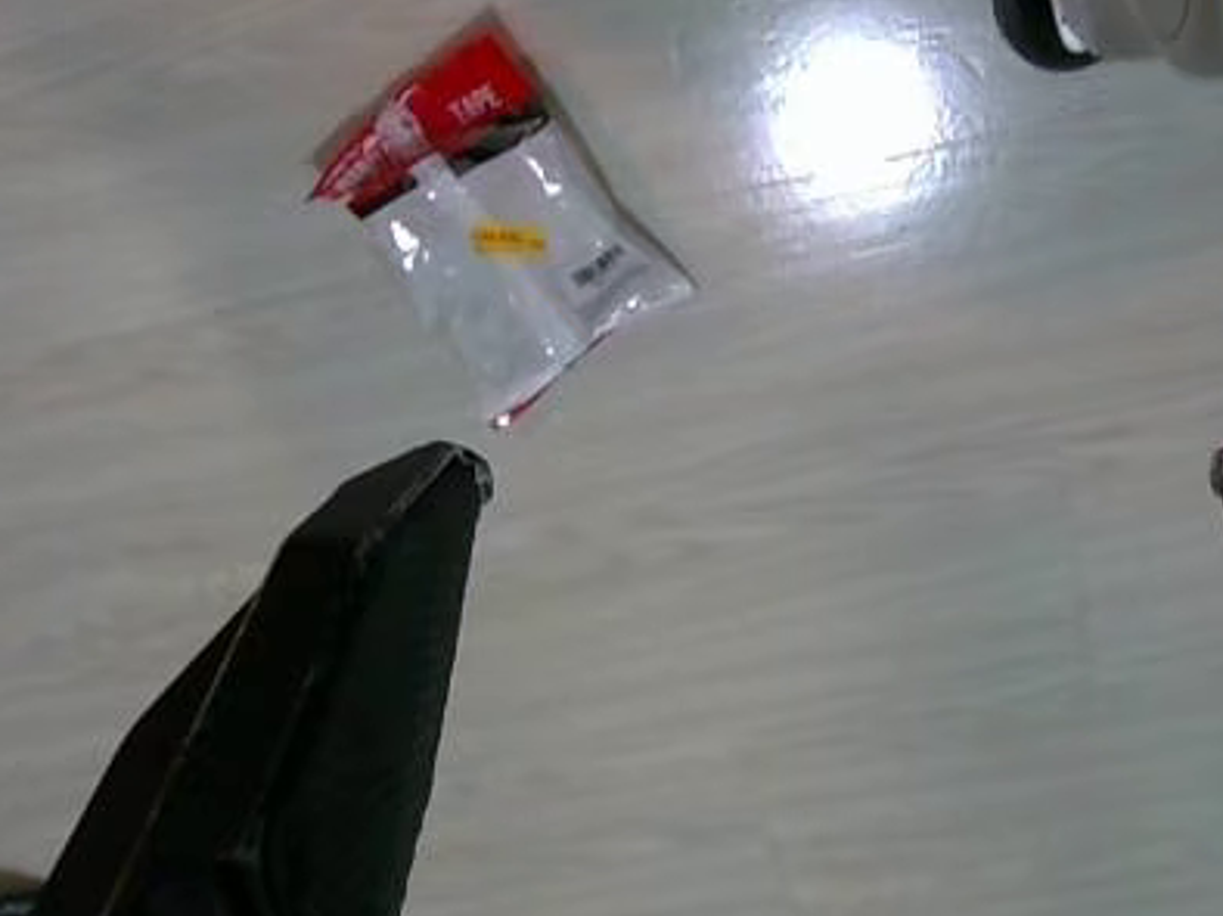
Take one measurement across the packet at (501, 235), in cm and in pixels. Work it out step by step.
Actual size ~ 15.9 cm
Edge pixels: (389, 85), (588, 351)
Apparent size = sqrt((588 - 389)**2 + (351 - 85)**2) = 332 px
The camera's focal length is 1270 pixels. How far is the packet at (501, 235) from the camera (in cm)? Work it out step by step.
Distance = focal length * actual size / apparent size = 1270 * 15.9 / 332 = 60.8 cm
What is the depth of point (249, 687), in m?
0.073
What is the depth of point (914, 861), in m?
0.820
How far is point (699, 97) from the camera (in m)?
0.579
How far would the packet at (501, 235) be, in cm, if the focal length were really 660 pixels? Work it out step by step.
Distance = focal length * actual size / apparent size = 660 * 15.9 / 332 = 31.6 cm
